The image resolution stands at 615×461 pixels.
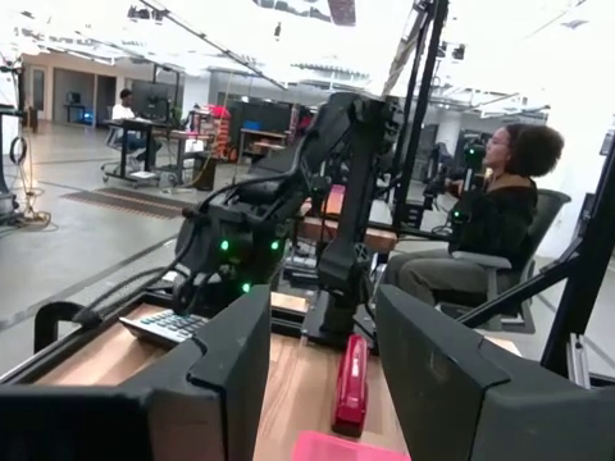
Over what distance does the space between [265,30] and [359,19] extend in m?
1.136

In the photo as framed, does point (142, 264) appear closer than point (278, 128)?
Yes

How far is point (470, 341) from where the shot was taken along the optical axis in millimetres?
75

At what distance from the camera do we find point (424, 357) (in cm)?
7.8

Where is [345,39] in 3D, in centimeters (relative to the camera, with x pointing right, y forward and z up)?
(44.7, 499.0, 229.6)

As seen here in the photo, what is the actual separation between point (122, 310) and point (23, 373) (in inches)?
8.26

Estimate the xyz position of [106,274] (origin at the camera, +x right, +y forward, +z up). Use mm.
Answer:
(-1477, 2982, -325)

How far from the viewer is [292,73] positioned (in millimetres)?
5190

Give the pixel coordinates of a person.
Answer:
(495, 218)

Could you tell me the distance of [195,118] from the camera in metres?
5.511

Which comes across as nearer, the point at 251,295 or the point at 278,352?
the point at 251,295

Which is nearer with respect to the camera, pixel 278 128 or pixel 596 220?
pixel 596 220

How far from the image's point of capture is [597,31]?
411.3 centimetres

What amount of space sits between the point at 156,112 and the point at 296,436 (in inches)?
223.88

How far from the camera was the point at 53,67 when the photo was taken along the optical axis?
17.989ft

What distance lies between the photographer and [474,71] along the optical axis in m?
4.707

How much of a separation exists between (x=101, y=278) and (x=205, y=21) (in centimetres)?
372.1

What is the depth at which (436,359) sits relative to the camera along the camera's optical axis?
0.242ft
